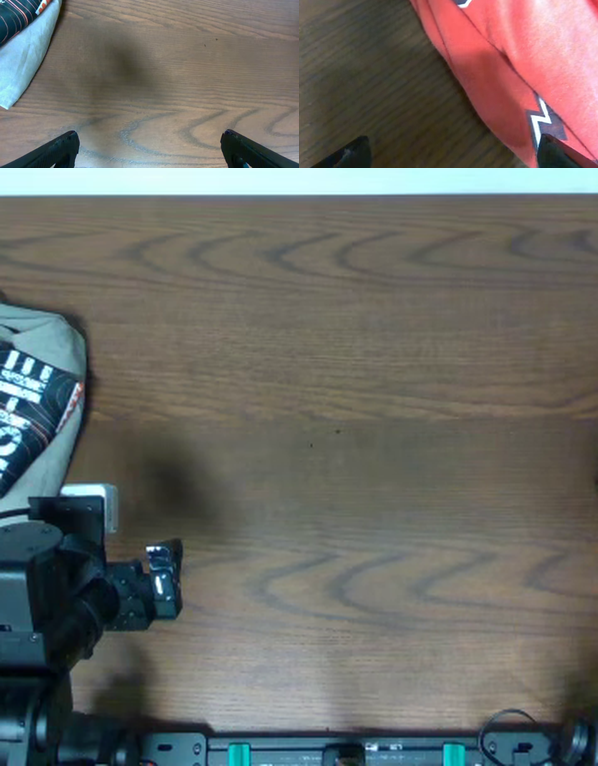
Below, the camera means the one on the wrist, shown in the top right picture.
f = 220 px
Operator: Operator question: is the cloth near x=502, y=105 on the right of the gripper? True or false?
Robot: True.
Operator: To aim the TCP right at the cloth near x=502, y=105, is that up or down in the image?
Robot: up
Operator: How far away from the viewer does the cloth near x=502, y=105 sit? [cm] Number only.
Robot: 11.0
